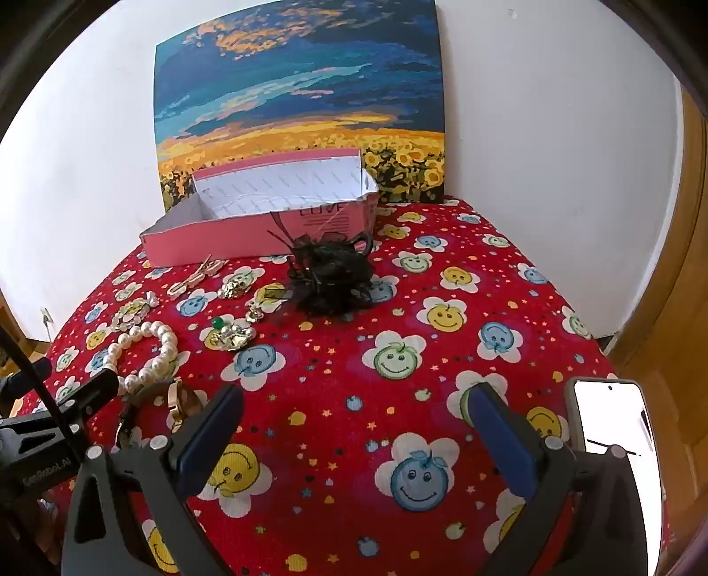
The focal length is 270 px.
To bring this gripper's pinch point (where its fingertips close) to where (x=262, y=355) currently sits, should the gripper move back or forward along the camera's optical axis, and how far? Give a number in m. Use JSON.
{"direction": "forward", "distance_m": 0.034}

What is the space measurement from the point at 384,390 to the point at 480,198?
435 mm

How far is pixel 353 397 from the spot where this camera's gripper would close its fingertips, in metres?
0.01

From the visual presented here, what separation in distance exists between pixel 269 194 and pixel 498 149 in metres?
0.40

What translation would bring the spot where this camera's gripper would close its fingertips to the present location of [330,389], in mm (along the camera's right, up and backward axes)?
(-14, -8, -13)

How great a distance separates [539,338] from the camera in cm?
16.1

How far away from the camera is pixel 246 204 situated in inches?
15.19

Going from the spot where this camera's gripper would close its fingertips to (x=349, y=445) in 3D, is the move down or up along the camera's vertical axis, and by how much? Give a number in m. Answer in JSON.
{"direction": "down", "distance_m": 0.028}

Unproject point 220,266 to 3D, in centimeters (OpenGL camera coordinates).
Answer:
(-13.8, 4.1, -25.0)

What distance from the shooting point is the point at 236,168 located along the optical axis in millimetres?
343

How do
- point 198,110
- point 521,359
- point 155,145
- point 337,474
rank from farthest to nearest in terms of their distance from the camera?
point 155,145, point 198,110, point 521,359, point 337,474

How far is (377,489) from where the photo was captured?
0.10 m

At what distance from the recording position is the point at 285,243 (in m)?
0.26

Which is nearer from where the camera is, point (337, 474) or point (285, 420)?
point (337, 474)

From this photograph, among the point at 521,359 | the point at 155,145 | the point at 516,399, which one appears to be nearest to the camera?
the point at 516,399

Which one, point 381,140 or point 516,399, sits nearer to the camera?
point 516,399

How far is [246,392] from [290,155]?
33.1 centimetres

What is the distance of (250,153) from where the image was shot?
1.147 feet

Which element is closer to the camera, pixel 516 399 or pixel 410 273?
pixel 516 399

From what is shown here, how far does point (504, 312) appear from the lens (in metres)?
0.18

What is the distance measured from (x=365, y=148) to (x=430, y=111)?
119mm

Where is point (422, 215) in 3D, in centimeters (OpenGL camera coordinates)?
(9.1, 12.4, -34.4)

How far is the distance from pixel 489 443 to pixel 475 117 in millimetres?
481

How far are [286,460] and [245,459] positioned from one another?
0.069 ft

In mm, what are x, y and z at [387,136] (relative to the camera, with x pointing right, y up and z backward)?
(48, 253, -343)

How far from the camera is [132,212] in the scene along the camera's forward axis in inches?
16.85

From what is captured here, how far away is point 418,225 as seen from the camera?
1.039 ft
